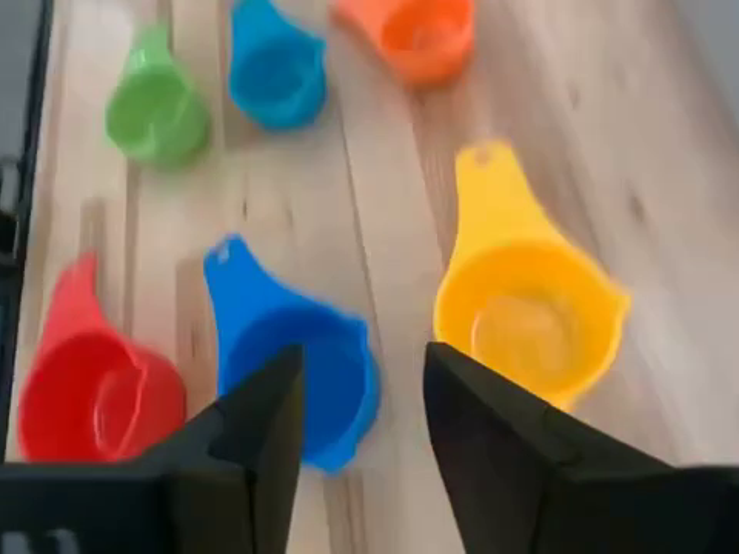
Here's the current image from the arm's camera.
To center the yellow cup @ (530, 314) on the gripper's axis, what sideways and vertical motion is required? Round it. 0.09 m right, 0.05 m down
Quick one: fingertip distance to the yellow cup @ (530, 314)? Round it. 0.17 m
